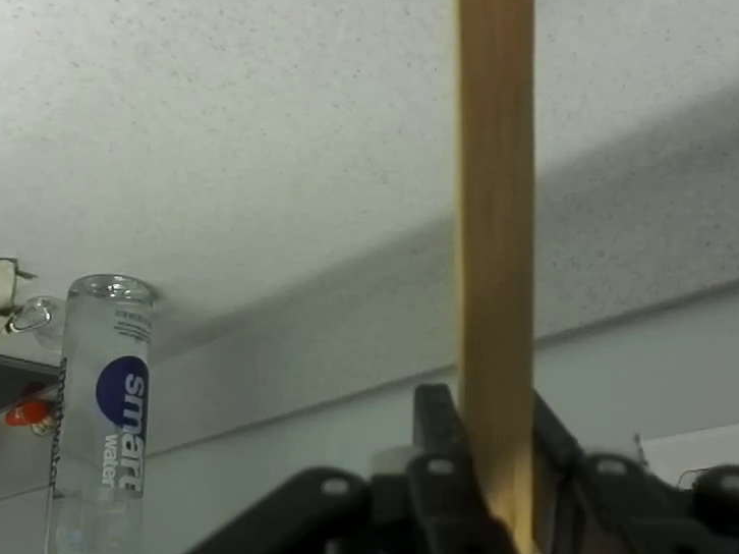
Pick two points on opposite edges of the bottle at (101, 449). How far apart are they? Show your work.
True span ~ 6.8 cm
Endpoints: (52, 447), (142, 452)
Span in pixels = sqrt((142 - 52)**2 + (452 - 447)**2) = 90 px
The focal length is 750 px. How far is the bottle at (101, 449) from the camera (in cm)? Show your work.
Distance = focal length * true span / span in pixels = 750 * 6.8 / 90 = 56.7 cm
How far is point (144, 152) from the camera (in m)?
0.48
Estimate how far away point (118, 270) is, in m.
0.63
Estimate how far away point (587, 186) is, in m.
0.51
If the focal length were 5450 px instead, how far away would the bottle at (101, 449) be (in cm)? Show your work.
Distance = focal length * true span / span in pixels = 5450 * 6.8 / 90 = 411.8 cm
